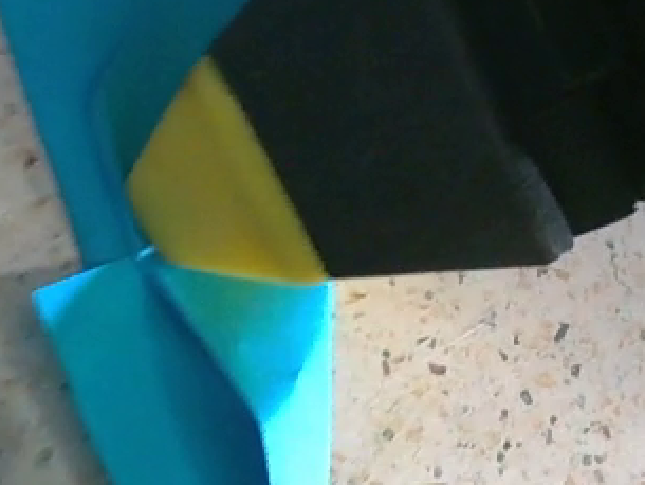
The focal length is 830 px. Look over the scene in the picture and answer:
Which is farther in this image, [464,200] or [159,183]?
[159,183]

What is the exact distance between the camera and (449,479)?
163mm

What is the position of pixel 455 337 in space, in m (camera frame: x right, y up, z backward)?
(0.028, -0.020, -0.170)

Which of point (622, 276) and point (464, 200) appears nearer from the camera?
point (464, 200)

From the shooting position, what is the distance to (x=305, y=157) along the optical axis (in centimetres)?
11.4

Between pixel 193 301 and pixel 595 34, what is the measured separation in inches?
3.14

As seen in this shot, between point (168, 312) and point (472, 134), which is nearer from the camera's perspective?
point (472, 134)

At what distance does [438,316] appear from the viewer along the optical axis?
170mm

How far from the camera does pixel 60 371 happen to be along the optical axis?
0.140 m

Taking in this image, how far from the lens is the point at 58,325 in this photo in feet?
0.458

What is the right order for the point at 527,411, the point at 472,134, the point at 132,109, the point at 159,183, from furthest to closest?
the point at 527,411 → the point at 132,109 → the point at 159,183 → the point at 472,134

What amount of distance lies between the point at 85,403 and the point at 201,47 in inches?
2.68

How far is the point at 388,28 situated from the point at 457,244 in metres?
0.031

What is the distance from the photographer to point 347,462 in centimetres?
15.5

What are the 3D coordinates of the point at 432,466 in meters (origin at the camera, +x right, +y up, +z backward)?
(0.022, -0.044, -0.162)

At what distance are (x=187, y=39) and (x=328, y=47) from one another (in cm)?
5.8

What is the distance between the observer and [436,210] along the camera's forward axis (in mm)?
112

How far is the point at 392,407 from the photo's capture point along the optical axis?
0.161m

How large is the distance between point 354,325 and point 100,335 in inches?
1.84

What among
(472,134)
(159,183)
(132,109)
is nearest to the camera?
(472,134)

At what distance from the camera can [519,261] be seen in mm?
112

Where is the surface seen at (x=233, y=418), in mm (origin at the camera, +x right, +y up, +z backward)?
(-15, -30, -145)

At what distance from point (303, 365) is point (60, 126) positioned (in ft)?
0.193
